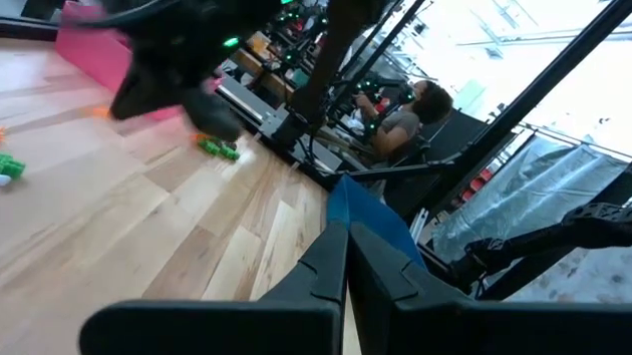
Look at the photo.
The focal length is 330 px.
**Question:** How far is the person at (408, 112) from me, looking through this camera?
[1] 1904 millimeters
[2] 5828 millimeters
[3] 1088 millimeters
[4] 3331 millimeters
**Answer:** 1

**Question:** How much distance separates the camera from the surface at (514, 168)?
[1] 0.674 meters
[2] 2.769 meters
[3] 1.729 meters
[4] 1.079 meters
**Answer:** 2

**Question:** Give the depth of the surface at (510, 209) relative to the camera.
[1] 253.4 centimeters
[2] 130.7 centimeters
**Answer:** 1

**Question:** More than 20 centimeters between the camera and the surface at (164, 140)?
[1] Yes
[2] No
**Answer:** 1

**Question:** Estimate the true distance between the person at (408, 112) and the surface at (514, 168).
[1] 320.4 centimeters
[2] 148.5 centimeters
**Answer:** 2

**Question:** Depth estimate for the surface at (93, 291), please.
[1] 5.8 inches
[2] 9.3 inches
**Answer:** 2

